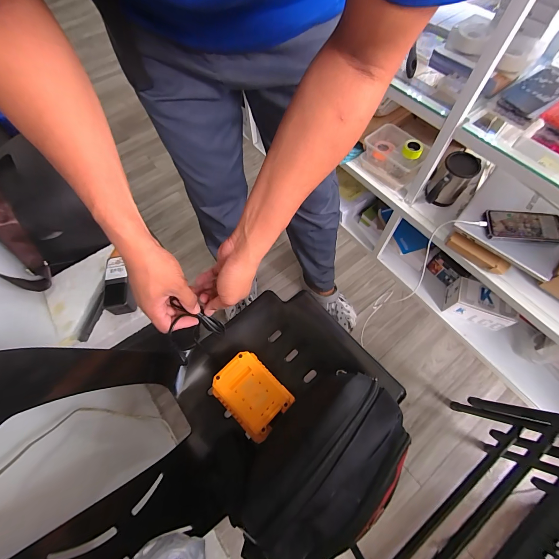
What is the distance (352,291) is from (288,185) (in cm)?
75.9

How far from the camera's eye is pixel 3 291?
0.56 meters

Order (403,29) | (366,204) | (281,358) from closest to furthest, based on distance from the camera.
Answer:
(403,29)
(281,358)
(366,204)

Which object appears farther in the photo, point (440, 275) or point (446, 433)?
point (440, 275)

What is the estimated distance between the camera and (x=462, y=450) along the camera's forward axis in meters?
0.80

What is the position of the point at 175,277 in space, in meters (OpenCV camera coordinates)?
(-0.139, -0.003, 0.374)

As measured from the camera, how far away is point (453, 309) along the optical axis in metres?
0.90

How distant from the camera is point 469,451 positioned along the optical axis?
788 millimetres

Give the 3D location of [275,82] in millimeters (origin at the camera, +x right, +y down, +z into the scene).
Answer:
(-6, -291, 412)

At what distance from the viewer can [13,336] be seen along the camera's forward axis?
522 millimetres

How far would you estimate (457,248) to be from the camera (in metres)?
0.72

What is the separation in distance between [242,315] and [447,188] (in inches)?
25.43

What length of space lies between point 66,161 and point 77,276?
49.6 cm

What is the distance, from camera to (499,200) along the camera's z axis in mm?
692

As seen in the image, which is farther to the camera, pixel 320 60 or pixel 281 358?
pixel 281 358

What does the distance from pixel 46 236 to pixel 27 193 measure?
0.10 metres

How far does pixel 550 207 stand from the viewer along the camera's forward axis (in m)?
0.66

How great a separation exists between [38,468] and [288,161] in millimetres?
547

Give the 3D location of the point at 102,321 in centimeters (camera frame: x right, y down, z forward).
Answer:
(-40.5, 9.7, 64.0)

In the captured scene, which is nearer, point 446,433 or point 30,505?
point 30,505

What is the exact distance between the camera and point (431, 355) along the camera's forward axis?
2.999 ft

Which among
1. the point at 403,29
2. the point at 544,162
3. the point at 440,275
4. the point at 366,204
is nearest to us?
the point at 403,29

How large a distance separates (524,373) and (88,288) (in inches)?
49.40
